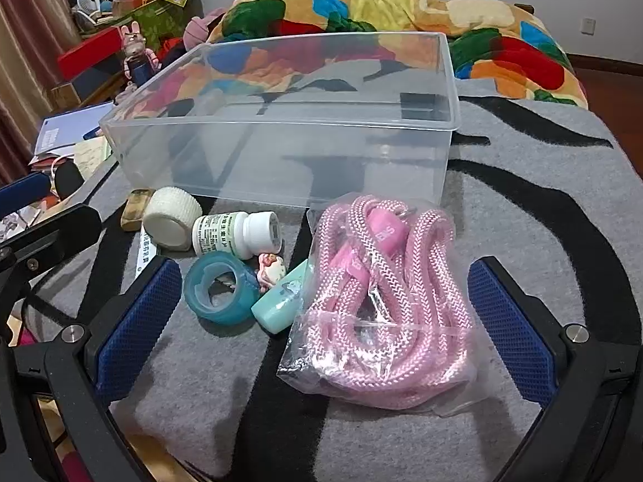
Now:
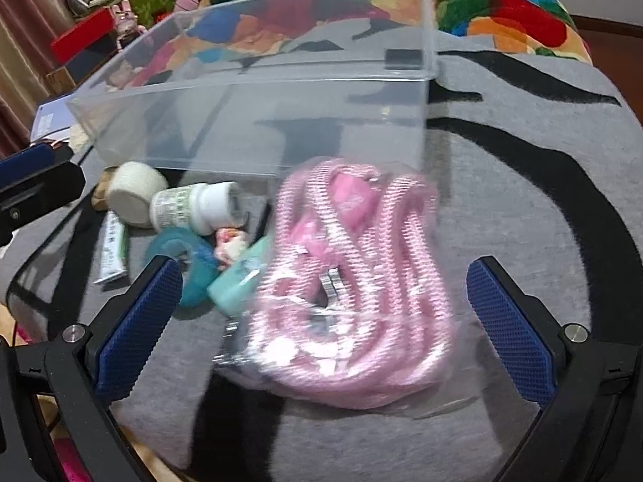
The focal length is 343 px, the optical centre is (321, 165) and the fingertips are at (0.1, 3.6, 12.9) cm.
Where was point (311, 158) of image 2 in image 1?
[345, 194]
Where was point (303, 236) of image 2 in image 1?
[345, 261]
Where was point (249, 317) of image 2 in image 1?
[306, 330]
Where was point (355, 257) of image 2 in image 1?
[393, 279]
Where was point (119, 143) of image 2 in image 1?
[143, 166]
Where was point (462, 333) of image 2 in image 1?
[481, 341]
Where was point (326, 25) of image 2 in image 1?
[336, 63]
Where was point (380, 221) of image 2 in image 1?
[411, 249]
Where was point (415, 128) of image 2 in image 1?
[434, 169]
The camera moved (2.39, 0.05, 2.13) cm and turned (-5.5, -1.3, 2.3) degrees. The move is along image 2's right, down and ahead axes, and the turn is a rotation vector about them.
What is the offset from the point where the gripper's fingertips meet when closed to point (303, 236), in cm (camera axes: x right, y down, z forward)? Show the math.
Same point in image 1: (345, 261)
Lens distortion: small
Corrected for the turn = (345, 261) rotated by (5.5, 1.3, -2.3) degrees = (355, 225)
Disparity in x = 355 - 303 = 52 px
Pixels from centre = 355 - 321 = 34 px
Depth = (focal length * move right - pixels from centre * move ahead) / disparity = (343 * 2.39 - 34 * 2.13) / 52 = (819.77 - 72.42) / 52 = 747.35 / 52 = 14.4 cm
Right of the camera = (x - centre x) * depth / focal length = (303 - 321) * 14.4 / 343 = -0.8 cm
Down from the camera = (y - centre y) * depth / focal length = (236 - 165) * 14.4 / 343 = 3.0 cm
Offset = (right, down, depth) - fingertips = (-0.8, 3.0, 14.4) - (0.1, 3.6, 12.9) = (-0.9, -0.6, 1.5) cm
Between the fingers? no
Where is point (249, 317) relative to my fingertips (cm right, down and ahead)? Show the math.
Same point in image 1: (306, 330)
Lens distortion: too large to triangulate
Depth: about 11.2 cm
Right of the camera: about -2.6 cm
Down from the camera: about 5.4 cm
Offset = (right, down, depth) - fingertips = (-2.6, 5.4, 11.2) - (0.1, 3.6, 12.9) = (-2.7, 1.8, -1.7) cm
Between the fingers? maybe
